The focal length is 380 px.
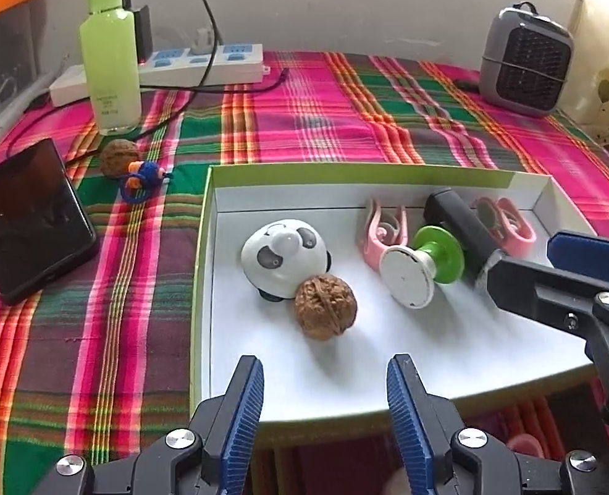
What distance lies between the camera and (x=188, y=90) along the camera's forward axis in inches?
13.37

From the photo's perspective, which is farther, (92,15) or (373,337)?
(92,15)

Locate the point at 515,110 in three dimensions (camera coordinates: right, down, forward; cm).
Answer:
(26.3, -17.8, 40.6)

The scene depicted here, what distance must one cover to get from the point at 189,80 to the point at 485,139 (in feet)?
1.010

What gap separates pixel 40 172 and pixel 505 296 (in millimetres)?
309

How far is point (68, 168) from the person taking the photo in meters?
0.264

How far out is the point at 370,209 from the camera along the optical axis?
0.726ft

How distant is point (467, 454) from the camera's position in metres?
0.067

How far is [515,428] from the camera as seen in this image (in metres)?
0.145

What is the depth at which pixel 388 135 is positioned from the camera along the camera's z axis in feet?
1.014

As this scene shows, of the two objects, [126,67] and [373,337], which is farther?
[126,67]

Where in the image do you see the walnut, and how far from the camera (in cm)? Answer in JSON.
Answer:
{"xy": [326, 308], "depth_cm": 16.2}

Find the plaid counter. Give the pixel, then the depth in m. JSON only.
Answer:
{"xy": [16, 374], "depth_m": 0.147}

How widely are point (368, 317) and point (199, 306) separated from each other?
83 millimetres

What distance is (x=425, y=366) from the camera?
0.167 metres

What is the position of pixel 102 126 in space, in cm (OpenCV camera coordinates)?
(-18.0, -10.9, 29.3)

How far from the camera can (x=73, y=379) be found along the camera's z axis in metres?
0.151

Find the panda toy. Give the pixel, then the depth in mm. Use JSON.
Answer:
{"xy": [286, 258], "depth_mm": 185}

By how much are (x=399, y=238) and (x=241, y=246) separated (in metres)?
0.088

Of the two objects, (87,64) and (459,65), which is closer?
(87,64)

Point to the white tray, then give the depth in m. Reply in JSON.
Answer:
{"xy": [448, 374], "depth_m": 0.164}
